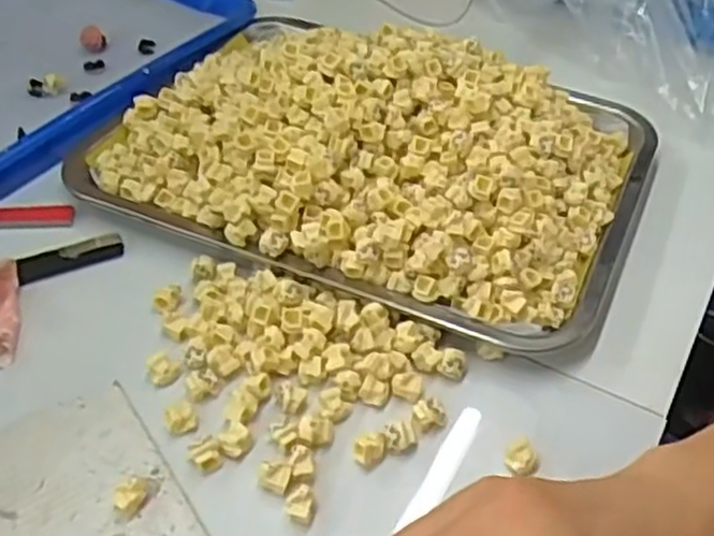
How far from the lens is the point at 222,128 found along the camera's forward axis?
49.4 cm

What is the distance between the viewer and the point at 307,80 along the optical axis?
19.81 inches

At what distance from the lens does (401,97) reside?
1.640 feet

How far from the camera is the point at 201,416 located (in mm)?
416

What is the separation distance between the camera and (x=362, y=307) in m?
0.442

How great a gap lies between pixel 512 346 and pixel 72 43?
44.7 cm

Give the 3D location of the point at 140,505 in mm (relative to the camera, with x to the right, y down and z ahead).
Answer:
(-99, 109, 375)

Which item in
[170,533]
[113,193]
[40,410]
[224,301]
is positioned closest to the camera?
[170,533]

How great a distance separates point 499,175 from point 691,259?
13.4 cm

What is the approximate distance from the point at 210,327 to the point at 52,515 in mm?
121

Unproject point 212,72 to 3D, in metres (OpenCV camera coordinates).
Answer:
(-0.097, -0.132, 0.542)

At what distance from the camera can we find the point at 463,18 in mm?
721

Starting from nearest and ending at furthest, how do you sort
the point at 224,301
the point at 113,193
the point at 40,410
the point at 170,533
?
the point at 170,533 → the point at 40,410 → the point at 224,301 → the point at 113,193

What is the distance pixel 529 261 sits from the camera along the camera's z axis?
0.452m

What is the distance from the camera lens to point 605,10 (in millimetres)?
623

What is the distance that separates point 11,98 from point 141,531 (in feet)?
1.248

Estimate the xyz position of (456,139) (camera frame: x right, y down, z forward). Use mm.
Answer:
(61, -79, 480)

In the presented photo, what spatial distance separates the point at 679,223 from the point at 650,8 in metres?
0.208

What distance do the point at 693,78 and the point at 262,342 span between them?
39.6 centimetres

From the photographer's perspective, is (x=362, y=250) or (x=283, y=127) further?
(x=283, y=127)

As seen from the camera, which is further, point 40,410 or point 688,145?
point 688,145

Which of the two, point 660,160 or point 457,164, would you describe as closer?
point 457,164

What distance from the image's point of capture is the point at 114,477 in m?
0.386
